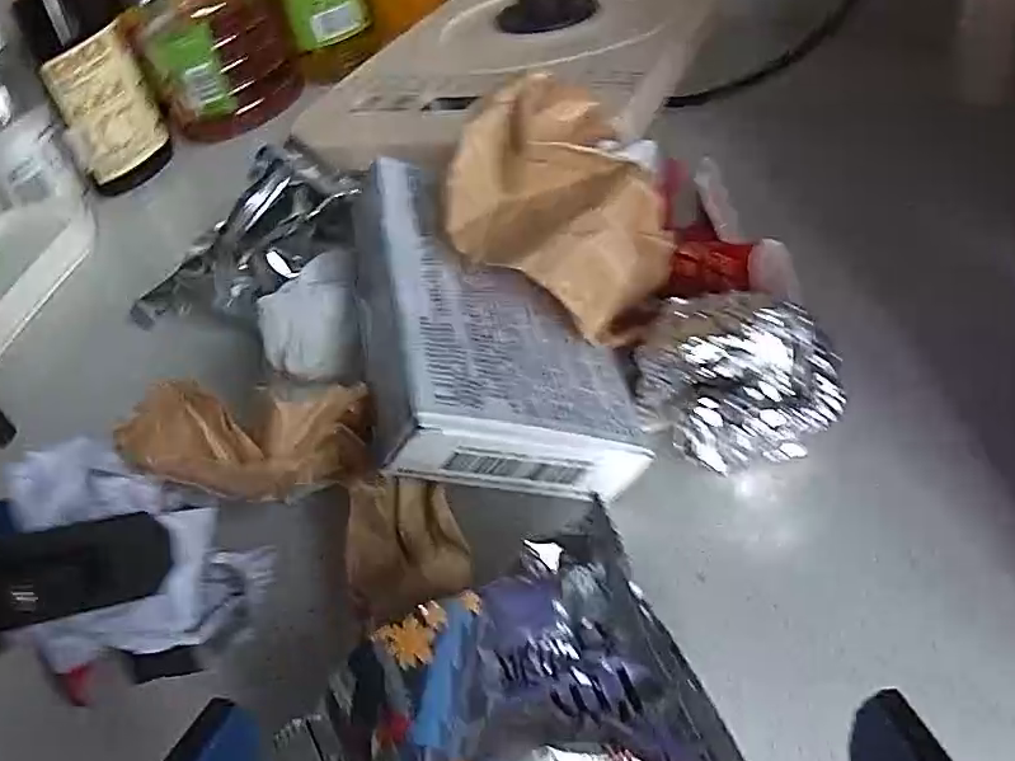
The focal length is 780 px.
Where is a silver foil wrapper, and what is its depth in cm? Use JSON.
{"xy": [738, 374], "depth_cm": 17.9}
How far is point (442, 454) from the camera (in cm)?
16.8
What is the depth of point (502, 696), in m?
0.13
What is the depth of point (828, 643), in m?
0.17
